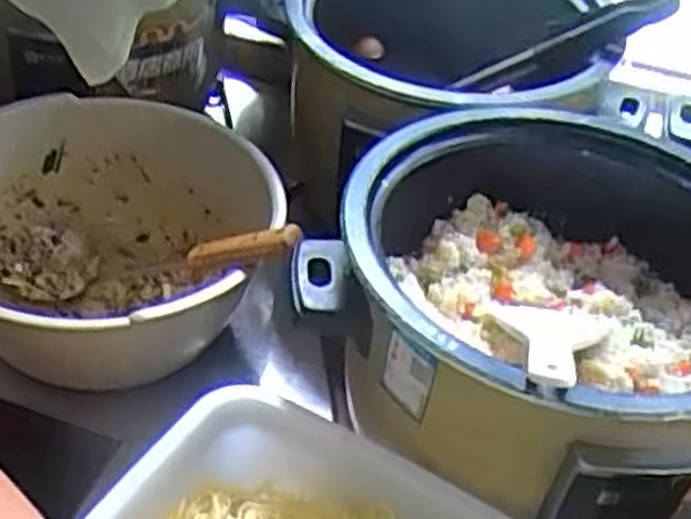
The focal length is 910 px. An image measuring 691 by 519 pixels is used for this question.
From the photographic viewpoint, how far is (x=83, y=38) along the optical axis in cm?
74.7

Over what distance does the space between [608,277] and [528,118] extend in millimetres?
156

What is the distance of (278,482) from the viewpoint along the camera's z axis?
0.691m

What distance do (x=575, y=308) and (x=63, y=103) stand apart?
0.517 m

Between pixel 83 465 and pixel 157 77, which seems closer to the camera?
pixel 83 465

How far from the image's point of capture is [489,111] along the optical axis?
2.570ft

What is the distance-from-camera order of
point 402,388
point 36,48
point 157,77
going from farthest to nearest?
point 157,77
point 36,48
point 402,388

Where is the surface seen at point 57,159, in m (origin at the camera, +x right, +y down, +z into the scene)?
(-0.291, -0.101, 0.906)

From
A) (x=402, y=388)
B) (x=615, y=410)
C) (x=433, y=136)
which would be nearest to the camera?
(x=615, y=410)

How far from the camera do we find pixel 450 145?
0.757 metres

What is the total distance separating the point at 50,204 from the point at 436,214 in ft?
1.329

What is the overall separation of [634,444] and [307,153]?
0.522 metres

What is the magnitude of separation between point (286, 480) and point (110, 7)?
0.403 metres

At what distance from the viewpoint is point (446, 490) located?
24.70 inches

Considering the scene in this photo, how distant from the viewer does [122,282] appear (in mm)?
893

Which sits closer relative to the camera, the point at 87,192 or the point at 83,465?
the point at 83,465

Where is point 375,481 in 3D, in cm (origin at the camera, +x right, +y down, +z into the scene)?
(2.2, 16.0, 65.5)

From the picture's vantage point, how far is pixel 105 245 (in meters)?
0.946

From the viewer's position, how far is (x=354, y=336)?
64.6cm

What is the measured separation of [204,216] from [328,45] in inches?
9.43

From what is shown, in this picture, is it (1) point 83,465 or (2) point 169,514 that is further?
(1) point 83,465

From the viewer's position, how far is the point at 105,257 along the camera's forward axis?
93.9 cm

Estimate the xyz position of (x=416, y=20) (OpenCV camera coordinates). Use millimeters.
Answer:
(81, -276, 1052)
